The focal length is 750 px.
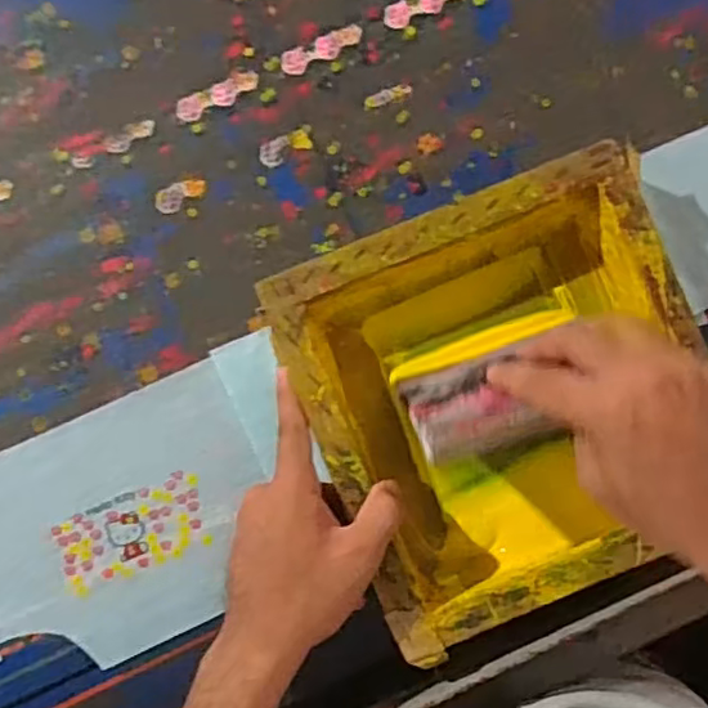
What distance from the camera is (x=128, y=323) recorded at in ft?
1.67

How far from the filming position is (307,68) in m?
0.53

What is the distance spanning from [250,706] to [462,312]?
0.27 metres

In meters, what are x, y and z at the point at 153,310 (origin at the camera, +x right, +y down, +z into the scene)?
(-0.129, -0.027, 0.510)

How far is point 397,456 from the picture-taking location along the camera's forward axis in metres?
0.49

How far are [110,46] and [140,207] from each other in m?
0.11

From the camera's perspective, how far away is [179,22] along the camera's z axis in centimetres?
53.7

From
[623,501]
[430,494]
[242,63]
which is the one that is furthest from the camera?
[242,63]

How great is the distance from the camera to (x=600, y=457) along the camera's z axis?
0.36m

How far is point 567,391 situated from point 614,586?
15.6 centimetres

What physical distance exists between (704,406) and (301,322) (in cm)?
23.1

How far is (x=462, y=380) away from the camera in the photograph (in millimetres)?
440

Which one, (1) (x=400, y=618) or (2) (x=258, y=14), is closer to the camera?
(1) (x=400, y=618)

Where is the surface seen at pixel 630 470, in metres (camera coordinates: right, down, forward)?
(0.132, 0.056, 0.347)

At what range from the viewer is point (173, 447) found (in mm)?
497

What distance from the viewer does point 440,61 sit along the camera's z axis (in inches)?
20.60

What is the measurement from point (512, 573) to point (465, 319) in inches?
6.57

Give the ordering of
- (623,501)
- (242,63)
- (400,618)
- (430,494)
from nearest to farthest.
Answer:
(623,501), (400,618), (430,494), (242,63)

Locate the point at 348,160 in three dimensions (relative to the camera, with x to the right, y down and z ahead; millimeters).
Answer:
(-2, -128, 518)

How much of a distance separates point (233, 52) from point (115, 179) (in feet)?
0.39

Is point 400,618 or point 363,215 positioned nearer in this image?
point 400,618

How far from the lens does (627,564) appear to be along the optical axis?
426mm
